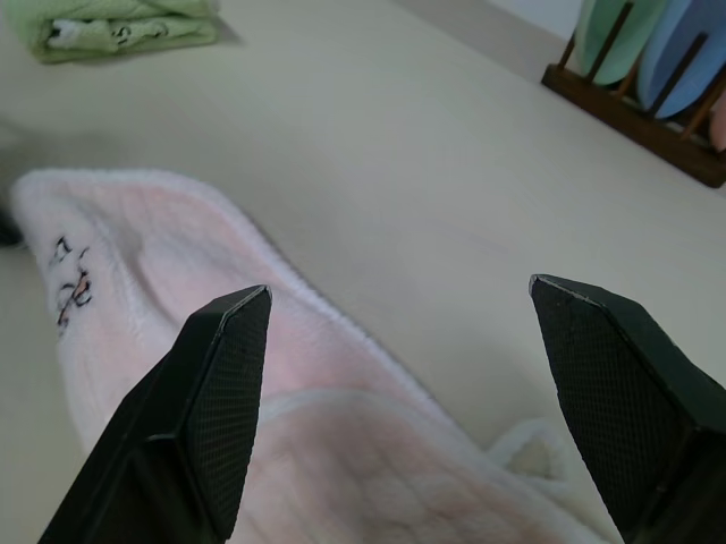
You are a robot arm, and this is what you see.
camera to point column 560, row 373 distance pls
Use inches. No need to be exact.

approx. 4in

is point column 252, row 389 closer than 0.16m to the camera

yep

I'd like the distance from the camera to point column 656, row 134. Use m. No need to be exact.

approx. 0.39m

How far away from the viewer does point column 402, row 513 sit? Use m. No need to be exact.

approx. 0.14m

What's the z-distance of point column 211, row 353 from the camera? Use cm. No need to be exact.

approx. 7cm

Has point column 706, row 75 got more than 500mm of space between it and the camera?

nope

